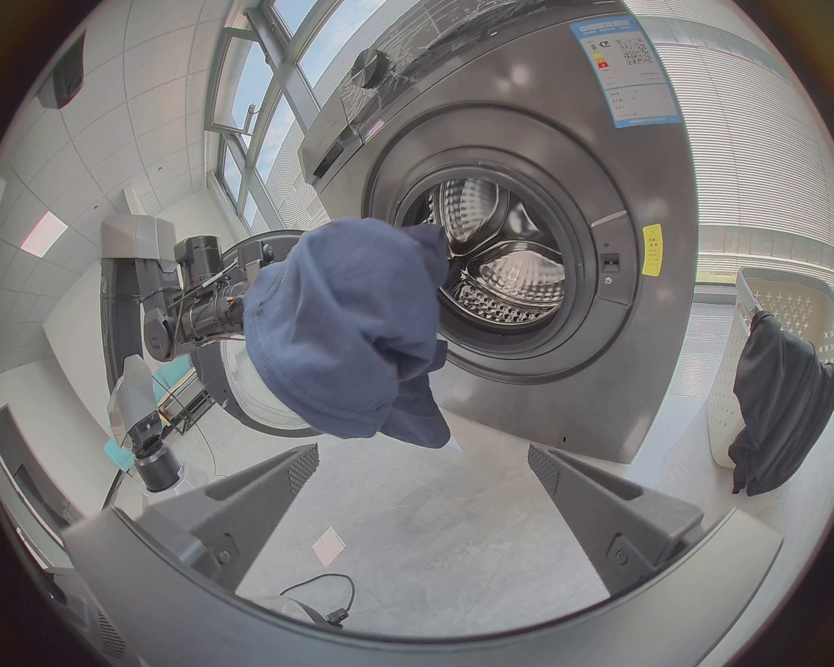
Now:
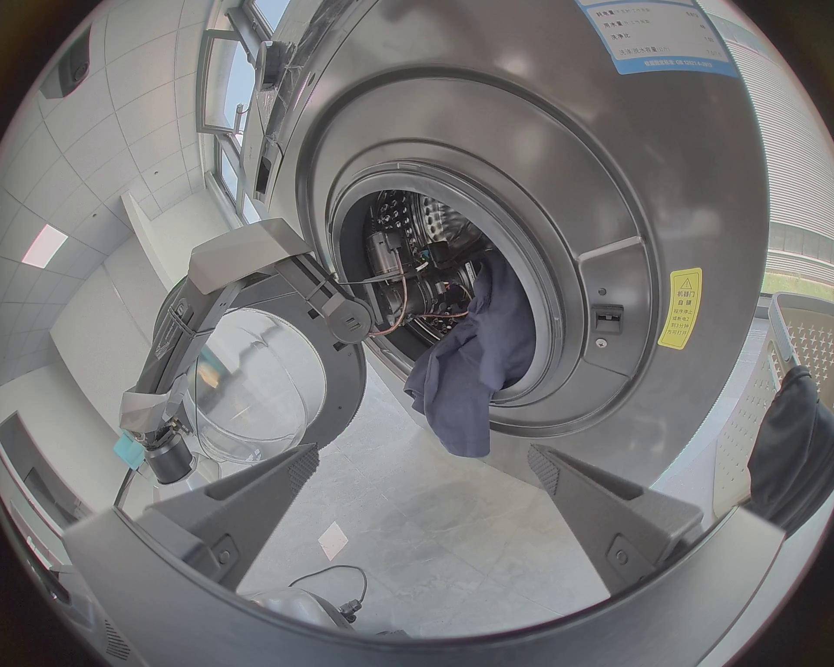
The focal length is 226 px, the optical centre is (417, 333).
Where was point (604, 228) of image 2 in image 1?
[604, 205]
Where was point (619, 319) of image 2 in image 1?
[617, 262]
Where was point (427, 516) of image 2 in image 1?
[451, 487]
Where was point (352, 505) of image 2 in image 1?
[371, 486]
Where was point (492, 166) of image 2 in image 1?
[541, 169]
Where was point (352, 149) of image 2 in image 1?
[435, 145]
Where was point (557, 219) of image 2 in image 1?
[578, 201]
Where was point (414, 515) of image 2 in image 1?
[437, 488]
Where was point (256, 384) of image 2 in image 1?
hidden
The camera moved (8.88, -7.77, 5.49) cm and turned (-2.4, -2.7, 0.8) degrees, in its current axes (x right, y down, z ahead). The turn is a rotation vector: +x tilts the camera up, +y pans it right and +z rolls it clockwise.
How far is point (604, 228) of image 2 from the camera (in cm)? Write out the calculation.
Same point in image 1: (604, 205)
Lens distortion: too large to triangulate
Estimated depth ≈ 9.3 cm
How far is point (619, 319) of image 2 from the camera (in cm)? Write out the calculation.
Same point in image 1: (617, 262)
Lens distortion: too large to triangulate
Estimated depth ≈ 11.6 cm
